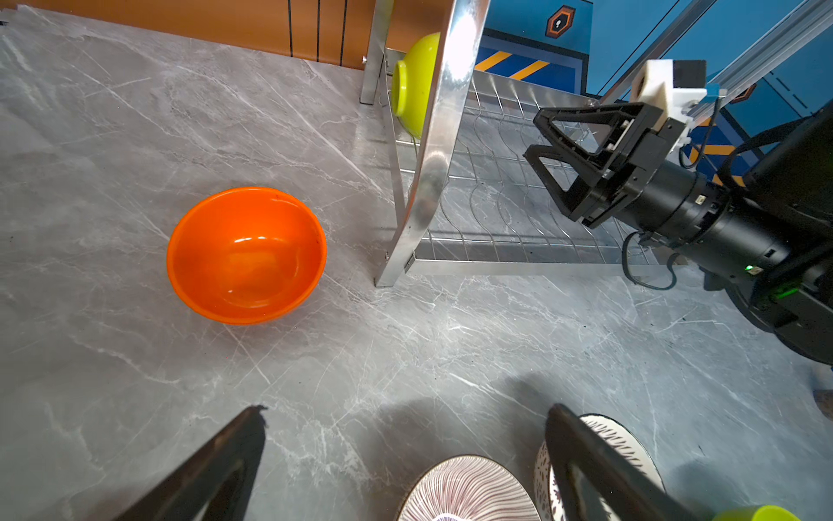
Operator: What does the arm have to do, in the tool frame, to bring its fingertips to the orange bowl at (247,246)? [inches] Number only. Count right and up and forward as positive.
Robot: [-5.5, -0.8, 6.7]
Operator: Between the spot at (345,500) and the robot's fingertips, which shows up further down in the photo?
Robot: The spot at (345,500).
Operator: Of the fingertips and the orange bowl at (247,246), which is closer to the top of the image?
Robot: The orange bowl at (247,246).
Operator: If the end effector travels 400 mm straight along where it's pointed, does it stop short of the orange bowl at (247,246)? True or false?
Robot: False.
